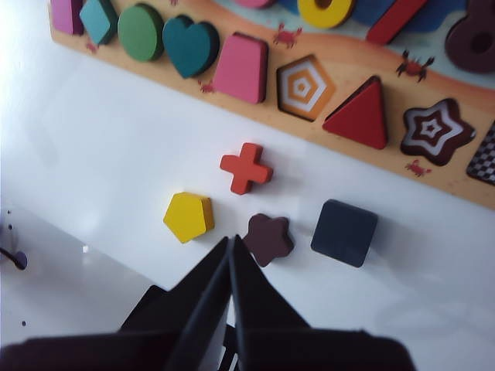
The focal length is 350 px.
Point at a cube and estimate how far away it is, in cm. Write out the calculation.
Position in the image: (344, 231)
Edges: (317, 223), (370, 242)
Apparent size = sqrt((370 - 317)^2 + (242 - 223)^2) = 56 px
Real size: about 3.2 cm
Depth = focal length * real size / apparent size = 350 * 3.2 / 56 = 20.0 cm
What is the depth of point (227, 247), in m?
0.128
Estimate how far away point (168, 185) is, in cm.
25.8
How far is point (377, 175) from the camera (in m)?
0.208
